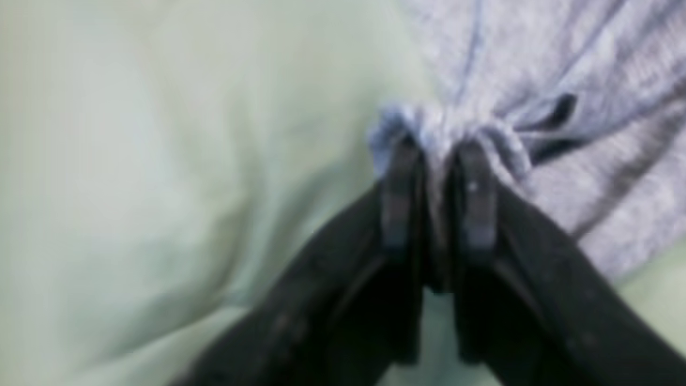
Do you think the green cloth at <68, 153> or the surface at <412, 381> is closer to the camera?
The surface at <412, 381>.
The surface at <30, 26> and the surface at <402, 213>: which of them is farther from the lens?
The surface at <30, 26>.
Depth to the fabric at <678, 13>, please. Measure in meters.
0.147 metres.
